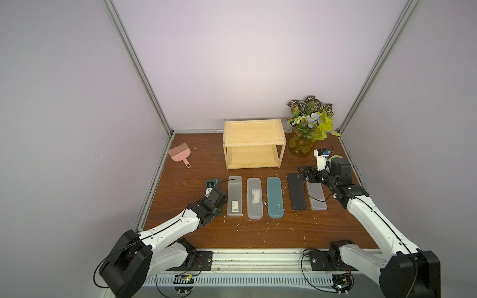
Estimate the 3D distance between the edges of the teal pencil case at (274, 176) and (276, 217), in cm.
21.4
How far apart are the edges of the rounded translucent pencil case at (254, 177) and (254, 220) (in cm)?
21.8
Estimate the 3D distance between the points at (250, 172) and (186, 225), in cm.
53.4
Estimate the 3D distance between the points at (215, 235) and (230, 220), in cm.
9.2
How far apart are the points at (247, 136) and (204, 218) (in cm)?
45.3
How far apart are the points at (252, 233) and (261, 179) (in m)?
0.274
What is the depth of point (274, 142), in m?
0.886
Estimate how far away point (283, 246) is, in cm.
78.7
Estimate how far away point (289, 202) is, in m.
0.915
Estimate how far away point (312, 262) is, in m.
0.740
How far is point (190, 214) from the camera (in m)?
0.594
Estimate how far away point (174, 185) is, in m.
0.981
